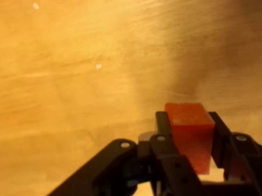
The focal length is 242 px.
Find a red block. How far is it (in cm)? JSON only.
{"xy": [193, 141], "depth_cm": 14.7}
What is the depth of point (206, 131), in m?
0.14
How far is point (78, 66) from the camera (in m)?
0.24
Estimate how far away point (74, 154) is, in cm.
29.7
